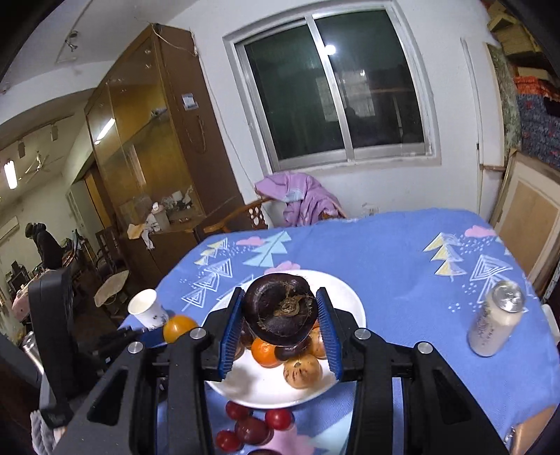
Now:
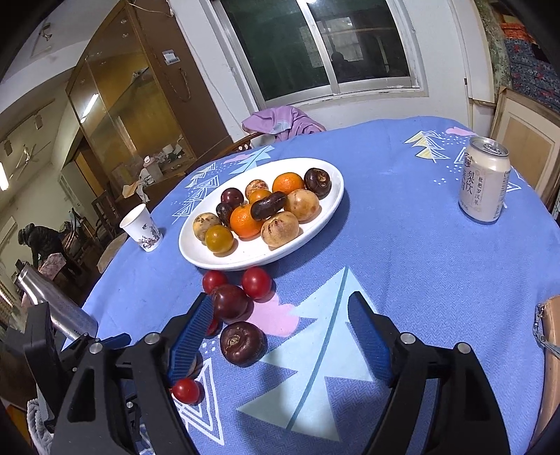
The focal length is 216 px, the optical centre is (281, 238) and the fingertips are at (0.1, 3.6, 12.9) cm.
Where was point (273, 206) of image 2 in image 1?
[297, 353]
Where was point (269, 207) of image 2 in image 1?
[294, 353]
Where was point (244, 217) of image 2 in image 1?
[266, 350]
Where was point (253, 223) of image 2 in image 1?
[275, 357]
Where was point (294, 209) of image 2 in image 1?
[316, 350]
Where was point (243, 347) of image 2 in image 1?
out of view
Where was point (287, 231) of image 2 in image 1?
[310, 379]
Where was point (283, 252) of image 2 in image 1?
[305, 400]
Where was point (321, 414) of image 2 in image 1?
out of view
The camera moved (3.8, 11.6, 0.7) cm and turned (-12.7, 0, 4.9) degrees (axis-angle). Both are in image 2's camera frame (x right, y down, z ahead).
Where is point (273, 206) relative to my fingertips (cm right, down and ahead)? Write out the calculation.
Same point in image 1: (297, 353)
Lens distortion: too large to triangulate
Depth by eye ≈ 24.4 cm
Right of the camera = (x − centre x) × depth / focal length = (273 − 281) × 24.4 / 216 = -0.9 cm
Down from the camera = (y − centre y) × depth / focal length = (206 − 238) × 24.4 / 216 = -3.6 cm
From the fingertips = (right, down, depth) − fingertips = (-0.9, -3.6, 24.4) − (0.1, 3.6, 12.9) = (-1.0, -7.2, 11.5) cm
Between the fingers? no
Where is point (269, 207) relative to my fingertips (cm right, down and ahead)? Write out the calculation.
Same point in image 1: (294, 353)
Lens distortion: too large to triangulate
Depth by eye ≈ 24.4 cm
Right of the camera = (x − centre x) × depth / focal length = (269 − 281) × 24.4 / 216 = -1.4 cm
Down from the camera = (y − centre y) × depth / focal length = (207 − 238) × 24.4 / 216 = -3.5 cm
From the fingertips = (right, down, depth) − fingertips = (-1.4, -3.5, 24.4) − (0.1, 3.6, 12.9) = (-1.5, -7.1, 11.5) cm
Between the fingers? no
